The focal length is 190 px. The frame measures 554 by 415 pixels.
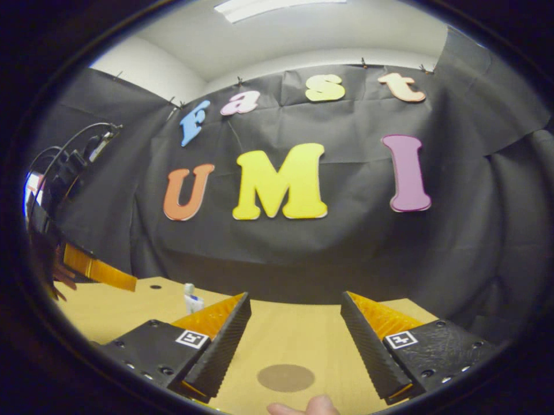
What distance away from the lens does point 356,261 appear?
55.5cm

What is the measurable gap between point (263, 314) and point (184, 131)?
1.331m

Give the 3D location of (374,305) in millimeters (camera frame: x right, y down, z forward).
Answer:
(68, 81, 102)

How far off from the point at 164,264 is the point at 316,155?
94.1 cm

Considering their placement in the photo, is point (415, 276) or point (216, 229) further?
point (216, 229)

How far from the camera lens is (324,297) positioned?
0.568m

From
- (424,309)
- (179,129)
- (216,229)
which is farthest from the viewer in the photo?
(179,129)

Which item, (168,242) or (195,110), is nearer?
(168,242)

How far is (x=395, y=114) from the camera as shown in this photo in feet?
2.010

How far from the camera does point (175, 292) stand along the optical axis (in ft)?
2.026

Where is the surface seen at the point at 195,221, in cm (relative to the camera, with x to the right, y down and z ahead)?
(-37.2, 7.0, 78.7)

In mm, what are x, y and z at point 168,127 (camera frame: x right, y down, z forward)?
(-876, -715, 1147)

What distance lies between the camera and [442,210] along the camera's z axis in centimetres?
45.3

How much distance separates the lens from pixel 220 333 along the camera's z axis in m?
0.079

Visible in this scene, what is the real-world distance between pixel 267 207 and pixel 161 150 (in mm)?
998

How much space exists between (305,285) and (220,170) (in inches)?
26.99

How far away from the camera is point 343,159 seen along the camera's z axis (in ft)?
2.184

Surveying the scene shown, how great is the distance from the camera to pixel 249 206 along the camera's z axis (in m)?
0.758

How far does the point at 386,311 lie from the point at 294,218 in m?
0.593

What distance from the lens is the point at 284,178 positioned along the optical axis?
747mm

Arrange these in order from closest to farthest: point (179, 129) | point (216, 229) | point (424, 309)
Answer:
point (424, 309) < point (216, 229) < point (179, 129)

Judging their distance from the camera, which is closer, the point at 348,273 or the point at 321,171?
the point at 348,273

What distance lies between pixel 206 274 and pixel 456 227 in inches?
39.76
